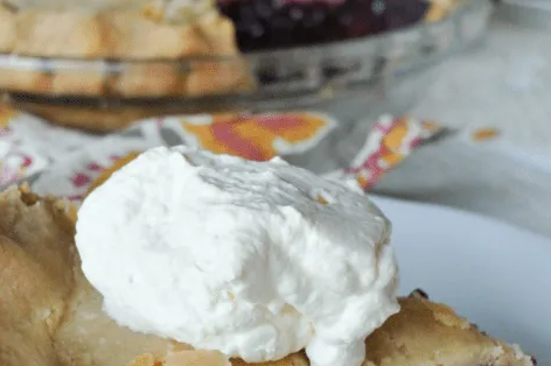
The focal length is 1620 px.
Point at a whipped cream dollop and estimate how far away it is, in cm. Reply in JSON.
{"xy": [239, 257], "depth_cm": 28.3}
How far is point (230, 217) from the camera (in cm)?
28.9
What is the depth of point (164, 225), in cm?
29.7
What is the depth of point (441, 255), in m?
0.358
